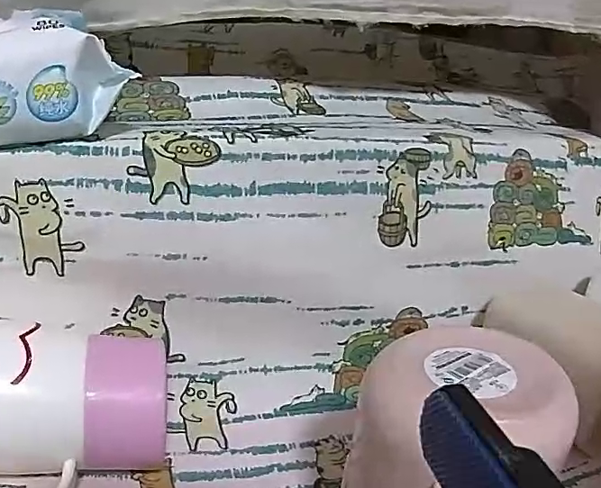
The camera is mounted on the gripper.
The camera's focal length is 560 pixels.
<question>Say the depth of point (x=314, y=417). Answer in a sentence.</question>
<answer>From the viewpoint of this photo, point (x=314, y=417) is 30.6 cm away.</answer>
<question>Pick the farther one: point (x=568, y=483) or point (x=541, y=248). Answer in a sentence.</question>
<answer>Ranking point (x=568, y=483) and point (x=541, y=248) by depth, the farther comes out as point (x=541, y=248).</answer>
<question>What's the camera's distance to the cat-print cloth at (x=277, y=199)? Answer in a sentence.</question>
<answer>From where the picture was taken, the cat-print cloth at (x=277, y=199) is about 28.7 cm away.</answer>
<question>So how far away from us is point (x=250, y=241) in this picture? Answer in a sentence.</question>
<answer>In camera coordinates, point (x=250, y=241) has a depth of 28.6 cm.</answer>
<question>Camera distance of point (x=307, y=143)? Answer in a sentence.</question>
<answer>Looking through the camera, point (x=307, y=143) is about 28.7 cm away.</answer>
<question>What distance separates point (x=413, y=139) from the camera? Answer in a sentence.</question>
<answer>Seen from the camera, point (x=413, y=139) lies at a depth of 31.5 cm.</answer>
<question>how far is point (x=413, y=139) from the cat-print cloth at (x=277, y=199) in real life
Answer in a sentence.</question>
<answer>The 3D distance between the cat-print cloth at (x=277, y=199) and point (x=413, y=139) comes to 9.1 cm.</answer>
